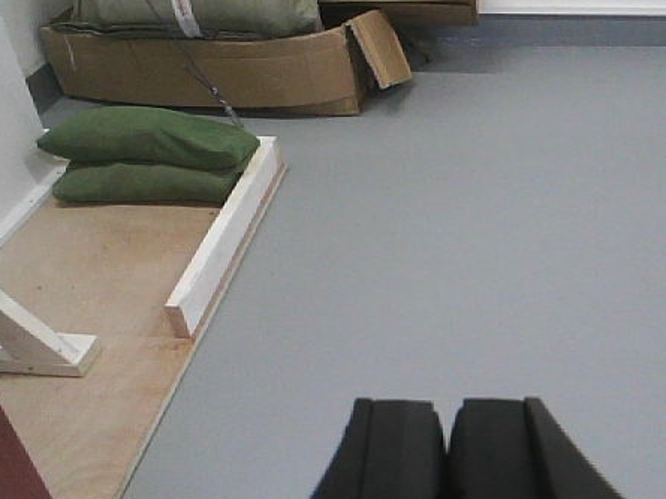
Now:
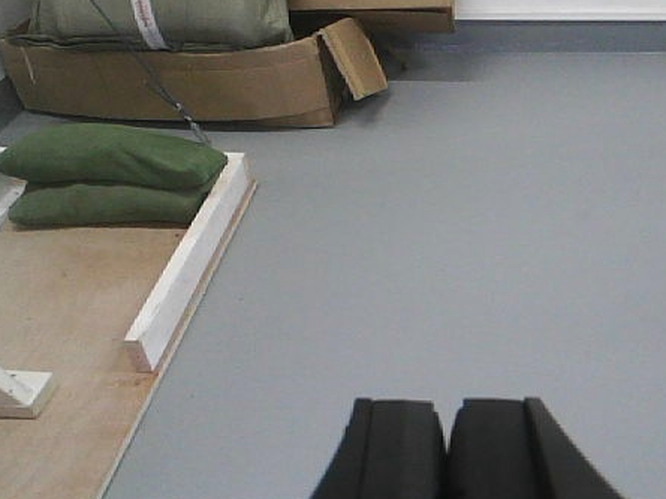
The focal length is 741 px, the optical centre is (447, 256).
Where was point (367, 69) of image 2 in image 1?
[392, 59]
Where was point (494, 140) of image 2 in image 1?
[515, 128]
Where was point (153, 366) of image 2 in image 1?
[191, 332]
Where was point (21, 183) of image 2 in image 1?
[64, 162]
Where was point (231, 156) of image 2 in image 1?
[263, 140]
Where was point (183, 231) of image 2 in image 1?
[217, 209]
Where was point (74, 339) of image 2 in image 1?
[116, 306]
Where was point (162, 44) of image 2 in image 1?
[198, 32]
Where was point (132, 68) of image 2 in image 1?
[169, 55]
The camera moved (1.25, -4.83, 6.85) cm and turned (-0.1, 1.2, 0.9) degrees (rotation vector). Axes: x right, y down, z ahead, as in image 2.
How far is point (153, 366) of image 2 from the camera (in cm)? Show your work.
Same point in image 1: (191, 332)
Lens distortion: small
Corrected for the turn = (191, 332) rotated by (0.1, -1.2, -0.9) degrees = (175, 335)
Shift in y = 335 - 366 = -31 px
Pixels from centre = 335 - 256 = 79 px
Depth = (focal length · move down - pixels from centre · move ahead) / shift = (741 · (-4.83) - 79 · 6.85) / (-31) = (-3579.03 - 541.15) / (-31) = -4120.18 / (-31) = 132.9 cm
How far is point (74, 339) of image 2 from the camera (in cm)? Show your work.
Same point in image 1: (116, 306)
Lens distortion: small
Corrected for the turn = (116, 306) rotated by (0.1, -1.2, -0.9) degrees = (98, 311)
Shift in y = 311 - 339 = -28 px
Pixels from centre = 311 - 256 = 55 px
Depth = (focal length · move down - pixels from centre · move ahead) / shift = (741 · (-4.83) - 55 · 6.85) / (-28) = (-3579.03 - 376.75) / (-28) = -3955.78 / (-28) = 141.3 cm
